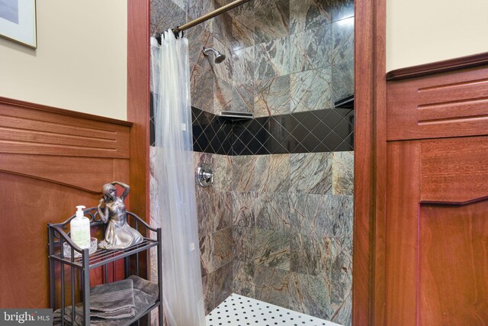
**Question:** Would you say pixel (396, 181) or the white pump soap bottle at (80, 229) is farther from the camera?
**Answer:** My answer is the white pump soap bottle at (80, 229).

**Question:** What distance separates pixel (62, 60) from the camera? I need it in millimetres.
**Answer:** That's 1216 mm.

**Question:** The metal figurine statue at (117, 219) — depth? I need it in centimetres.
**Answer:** Roughly 126.4 cm.

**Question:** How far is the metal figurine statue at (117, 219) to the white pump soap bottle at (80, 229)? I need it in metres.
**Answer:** Around 0.159 m, point to point.

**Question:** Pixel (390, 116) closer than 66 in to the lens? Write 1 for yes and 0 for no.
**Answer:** 1

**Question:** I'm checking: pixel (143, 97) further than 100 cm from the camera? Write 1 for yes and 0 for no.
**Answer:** 1

